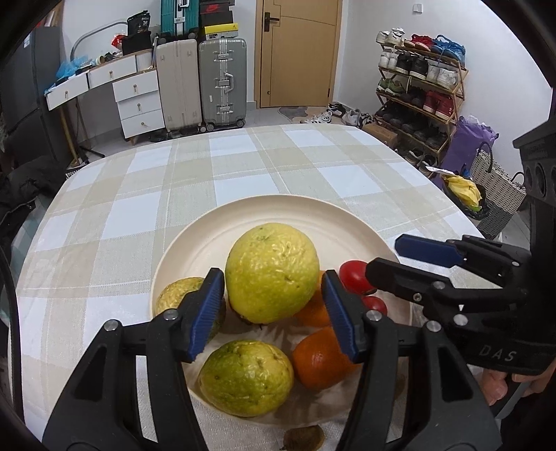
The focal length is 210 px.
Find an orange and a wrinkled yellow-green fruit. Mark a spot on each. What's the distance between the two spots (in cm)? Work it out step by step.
Orange: pixel (319, 362), depth: about 11.0 cm
Wrinkled yellow-green fruit: pixel (273, 268), depth: about 10.2 cm
Offset across the image: about 7.3 cm
Depth offset = 11.0 - 10.2 = 0.8 cm
Straight-line distance = sqrt(offset across the image^2 + depth offset^2) = sqrt(7.3^2 + 0.8^2) = 7.3 cm
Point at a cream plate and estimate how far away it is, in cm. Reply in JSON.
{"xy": [340, 237], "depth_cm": 24.1}
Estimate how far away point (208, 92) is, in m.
1.936
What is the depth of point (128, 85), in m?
1.469
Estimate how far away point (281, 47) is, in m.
2.118
